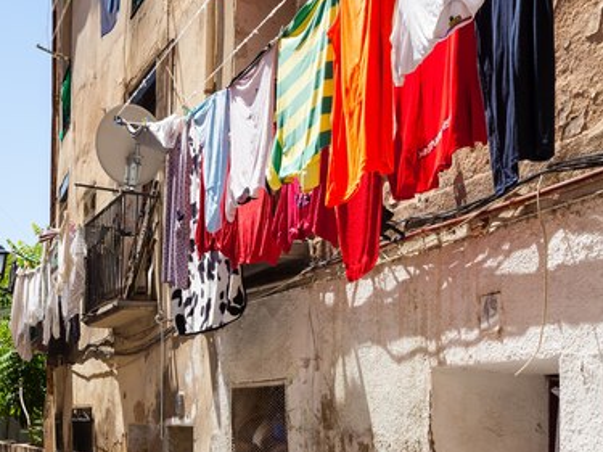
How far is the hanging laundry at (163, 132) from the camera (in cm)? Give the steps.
Endpoints: (145, 125), (185, 125)
Physical size: about 32.1 cm
Size in the image = 185 - 145 = 40 px
Focal length: about 990 px
Distance from the camera = focal length * physical size / size in the image = 990 * 32.1 / 40 = 794.5 cm
